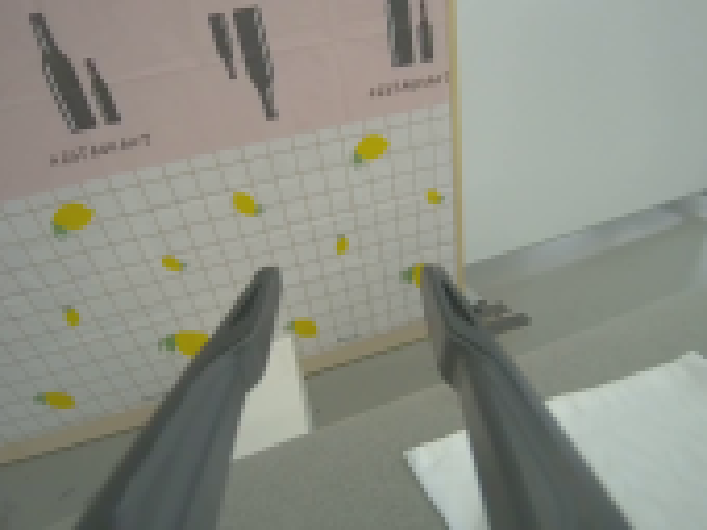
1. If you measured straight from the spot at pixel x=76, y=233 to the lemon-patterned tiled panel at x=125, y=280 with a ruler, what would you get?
Approx. 0.130 meters.
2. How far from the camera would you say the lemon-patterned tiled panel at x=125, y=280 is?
Approx. 0.741 meters.
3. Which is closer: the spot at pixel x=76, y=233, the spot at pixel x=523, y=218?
The spot at pixel x=76, y=233.
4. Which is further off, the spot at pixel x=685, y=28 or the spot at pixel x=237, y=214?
The spot at pixel x=685, y=28.
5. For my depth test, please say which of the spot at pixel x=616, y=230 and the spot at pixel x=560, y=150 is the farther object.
The spot at pixel x=616, y=230.
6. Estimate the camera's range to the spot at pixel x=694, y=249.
Approx. 1.210 meters.
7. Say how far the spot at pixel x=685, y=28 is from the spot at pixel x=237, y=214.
Approx. 1.414 meters.
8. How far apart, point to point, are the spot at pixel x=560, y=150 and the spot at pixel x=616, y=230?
Approx. 0.503 meters.
